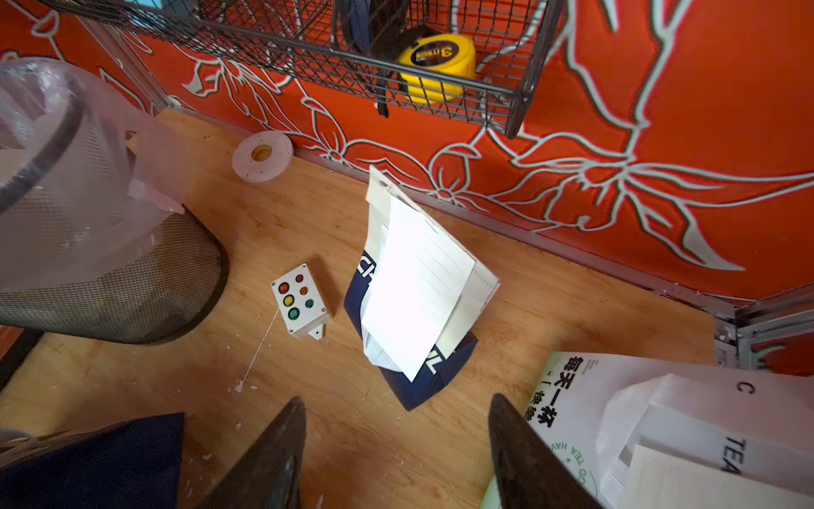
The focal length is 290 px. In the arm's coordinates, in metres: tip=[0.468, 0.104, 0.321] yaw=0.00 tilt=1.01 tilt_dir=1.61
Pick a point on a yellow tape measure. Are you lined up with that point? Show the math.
Yellow tape measure: pixel (445, 54)
Going straight down, the gripper lands at: (413, 426)
Gap right in the picture ≈ 0.031 m
Gap up in the picture ≈ 0.210 m
Picture right, in the arm's axes = (cos(yaw), sin(yaw)) = (cos(0.00), sin(0.00)) = (1.000, 0.000)
Picture up, in the arm's axes = (-sin(yaw), cos(yaw)) = (0.000, 1.000)
Move = gap right × picture right + gap up × picture up = 0.031 × (1.000, 0.000) + 0.210 × (0.000, 1.000) = (0.031, 0.210) m
Target = tip + move = (0.468, 0.104) + (0.031, 0.210) = (0.499, 0.314) m
Length of the move = √(0.031² + 0.210²) = 0.212 m
Lined up (within 0.02 m)? 0.212 ≥ 0.02, so no
